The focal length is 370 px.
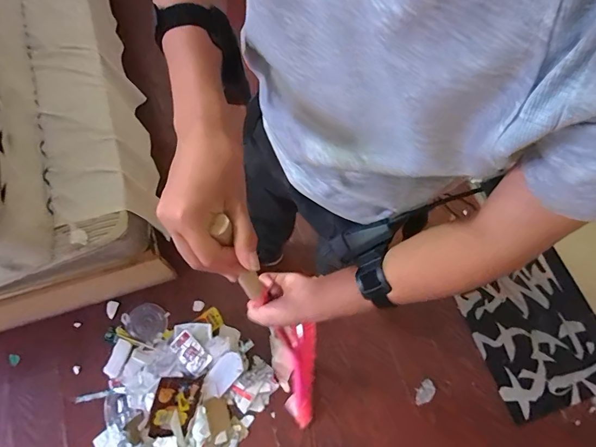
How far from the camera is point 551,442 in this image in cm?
119.8

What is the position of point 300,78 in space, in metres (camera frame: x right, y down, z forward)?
(0.003, -0.124, 0.318)

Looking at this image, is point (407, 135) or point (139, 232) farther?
point (139, 232)

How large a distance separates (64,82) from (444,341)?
1434 mm

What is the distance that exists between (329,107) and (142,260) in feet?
2.990

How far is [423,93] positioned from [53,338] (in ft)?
4.610

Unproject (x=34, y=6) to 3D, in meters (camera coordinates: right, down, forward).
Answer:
(-0.837, -0.690, 1.181)

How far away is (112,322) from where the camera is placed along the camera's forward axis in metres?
1.247

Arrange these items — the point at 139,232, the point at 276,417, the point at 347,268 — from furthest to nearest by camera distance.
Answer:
the point at 276,417
the point at 139,232
the point at 347,268

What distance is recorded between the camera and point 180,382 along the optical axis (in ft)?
3.692

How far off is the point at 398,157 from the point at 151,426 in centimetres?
111.7

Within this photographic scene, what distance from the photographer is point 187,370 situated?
3.830ft

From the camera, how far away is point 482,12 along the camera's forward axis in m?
0.183

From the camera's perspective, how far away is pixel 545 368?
1.228 metres

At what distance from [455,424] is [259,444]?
617 millimetres

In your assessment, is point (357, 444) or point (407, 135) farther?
point (357, 444)

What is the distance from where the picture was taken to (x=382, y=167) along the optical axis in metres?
0.363

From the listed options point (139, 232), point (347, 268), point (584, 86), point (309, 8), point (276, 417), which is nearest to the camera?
point (584, 86)

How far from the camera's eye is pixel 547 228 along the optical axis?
1.038 feet

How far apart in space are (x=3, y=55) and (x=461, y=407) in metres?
1.728

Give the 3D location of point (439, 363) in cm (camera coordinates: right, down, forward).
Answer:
(47.4, 47.0, 124.8)

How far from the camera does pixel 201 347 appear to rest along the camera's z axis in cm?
118.6
